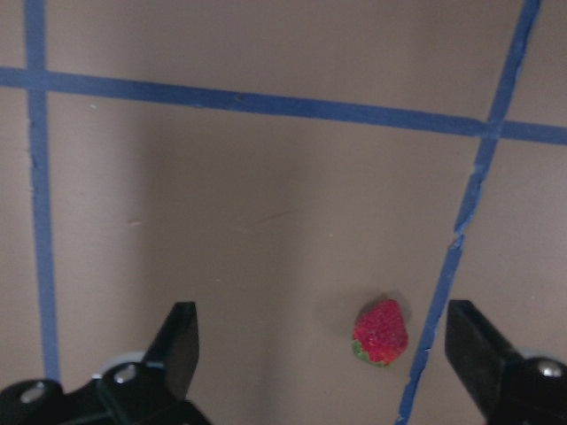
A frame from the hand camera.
Compute the displacement from the fingertips to the strawberry in the end-effector frame. Report lengths in centimeters.
Answer:
3.9 cm right, 4.7 cm down and 7.3 cm forward, gripper frame.
